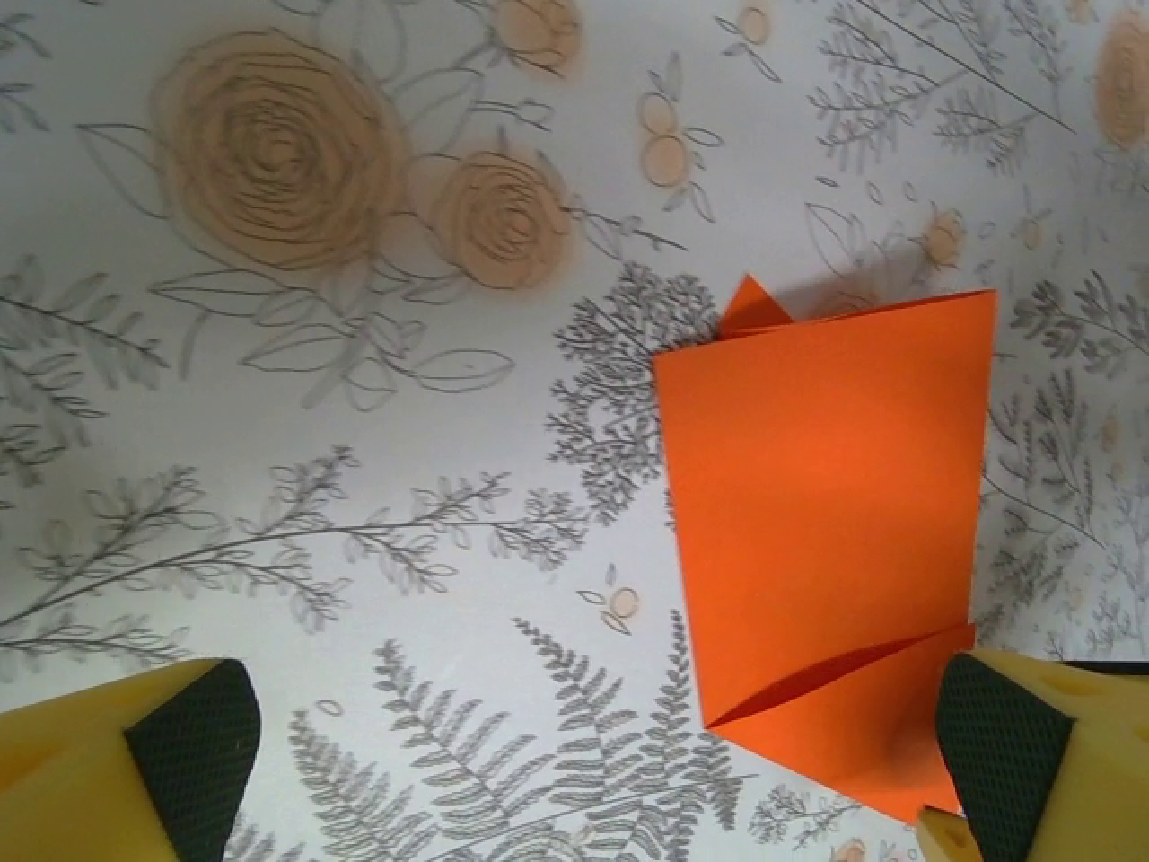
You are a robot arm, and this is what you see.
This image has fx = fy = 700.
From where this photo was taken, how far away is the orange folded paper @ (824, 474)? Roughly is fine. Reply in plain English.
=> It's roughly 19 cm from the lens.
